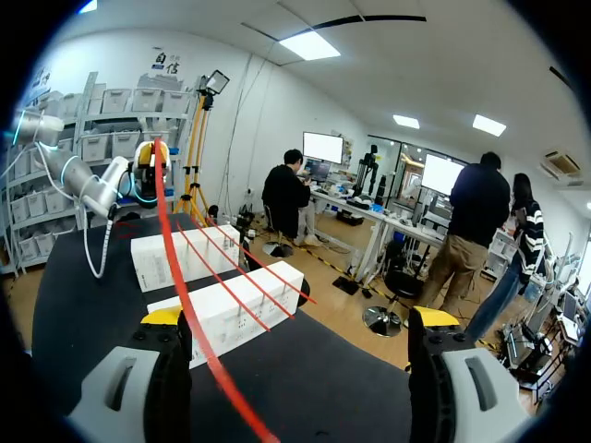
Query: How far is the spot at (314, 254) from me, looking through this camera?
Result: 235.3 centimetres
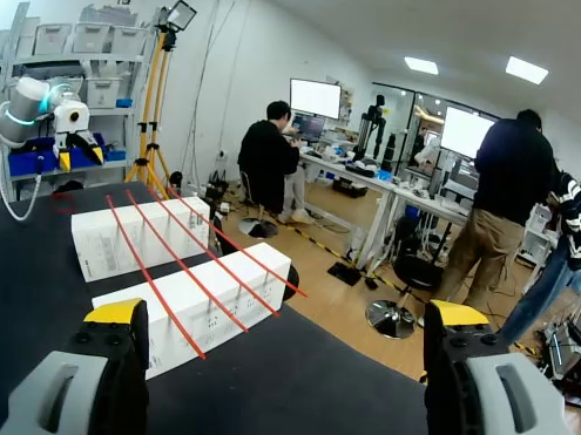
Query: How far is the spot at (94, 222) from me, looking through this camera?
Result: 32.0 centimetres
